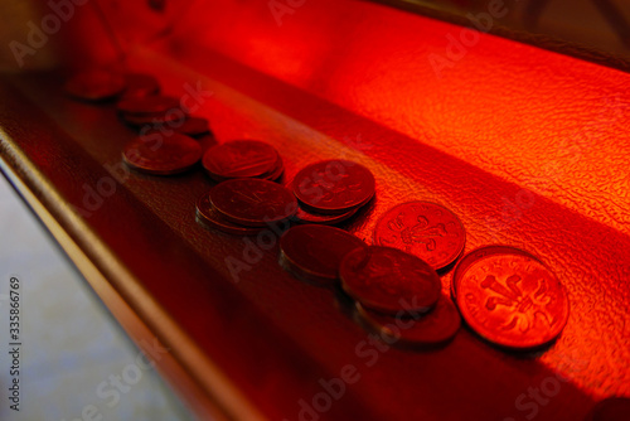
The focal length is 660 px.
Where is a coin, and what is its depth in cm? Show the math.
Location: (510, 299)
Edges: (455, 270), (563, 327)
Size in pixels = sqrt((563 - 455)^2 + (327 - 270)^2) = 122 px
True size ≈ 2.6 cm
Distance = focal length * true size / size in pixels = 660 * 2.6 / 122 = 14.1 cm
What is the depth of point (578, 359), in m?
0.129
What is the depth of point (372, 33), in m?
0.199
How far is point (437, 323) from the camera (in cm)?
13.2
